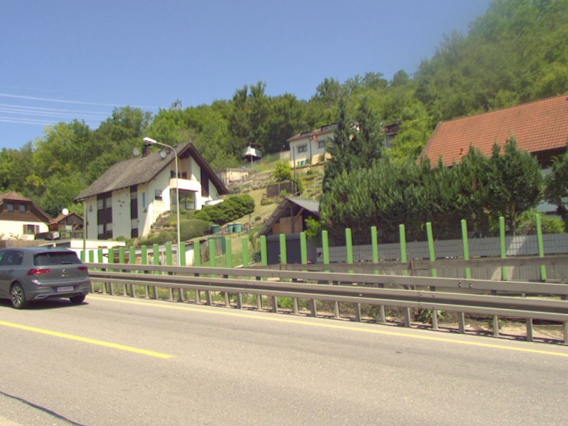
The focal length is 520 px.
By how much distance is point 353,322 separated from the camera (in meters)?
10.3

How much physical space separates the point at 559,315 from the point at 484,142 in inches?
995

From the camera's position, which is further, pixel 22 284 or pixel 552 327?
pixel 22 284

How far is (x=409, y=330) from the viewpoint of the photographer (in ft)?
30.9

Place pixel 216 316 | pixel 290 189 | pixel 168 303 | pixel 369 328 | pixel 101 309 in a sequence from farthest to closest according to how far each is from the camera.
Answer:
pixel 290 189, pixel 168 303, pixel 101 309, pixel 216 316, pixel 369 328

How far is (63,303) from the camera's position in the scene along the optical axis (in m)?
10.6

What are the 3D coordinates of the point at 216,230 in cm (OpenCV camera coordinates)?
(-676, 168, 5084)

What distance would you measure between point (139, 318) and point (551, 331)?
753 centimetres

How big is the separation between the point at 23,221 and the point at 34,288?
63.6 meters

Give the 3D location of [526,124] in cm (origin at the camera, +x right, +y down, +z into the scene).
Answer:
(1374, -490, 3155)

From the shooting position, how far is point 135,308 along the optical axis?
12055 millimetres

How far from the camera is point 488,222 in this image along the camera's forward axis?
1860cm

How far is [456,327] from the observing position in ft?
31.5

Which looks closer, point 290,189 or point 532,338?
point 532,338

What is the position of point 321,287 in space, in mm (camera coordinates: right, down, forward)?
(738, 1463, 10511)

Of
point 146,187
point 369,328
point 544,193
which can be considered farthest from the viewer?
point 146,187

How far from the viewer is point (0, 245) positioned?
56131mm

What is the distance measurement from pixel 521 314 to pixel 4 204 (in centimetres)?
7005

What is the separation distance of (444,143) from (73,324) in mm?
28620

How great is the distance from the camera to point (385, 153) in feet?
89.2

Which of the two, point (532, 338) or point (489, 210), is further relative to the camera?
point (489, 210)

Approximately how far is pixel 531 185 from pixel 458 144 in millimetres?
16103

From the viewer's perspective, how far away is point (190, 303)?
1323 cm
